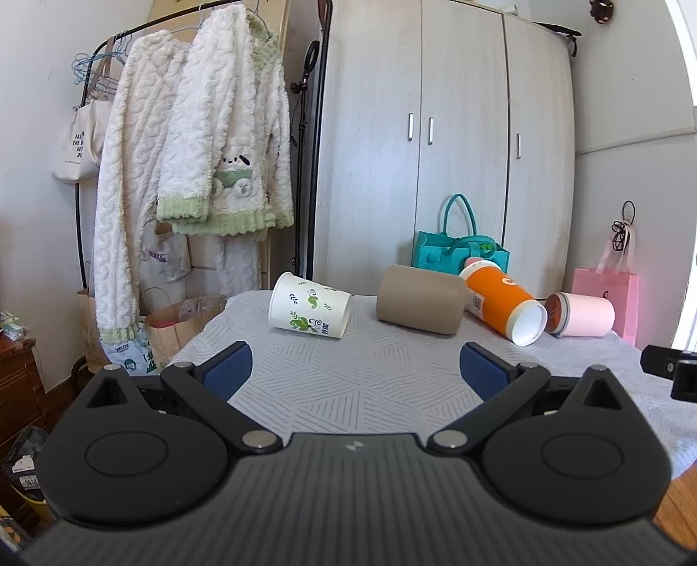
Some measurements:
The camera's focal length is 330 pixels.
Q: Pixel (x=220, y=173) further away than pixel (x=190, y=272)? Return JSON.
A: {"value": false}
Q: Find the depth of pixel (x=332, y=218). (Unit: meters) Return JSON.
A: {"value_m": 1.076}
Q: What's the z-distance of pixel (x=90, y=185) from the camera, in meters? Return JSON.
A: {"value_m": 0.970}
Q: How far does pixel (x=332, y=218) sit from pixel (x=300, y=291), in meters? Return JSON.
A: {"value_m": 0.754}
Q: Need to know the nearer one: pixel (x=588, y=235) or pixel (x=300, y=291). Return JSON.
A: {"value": "pixel (x=300, y=291)"}
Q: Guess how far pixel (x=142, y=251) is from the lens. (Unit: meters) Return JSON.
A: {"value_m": 1.119}
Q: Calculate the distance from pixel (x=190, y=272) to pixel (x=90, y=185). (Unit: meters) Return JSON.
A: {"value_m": 0.589}
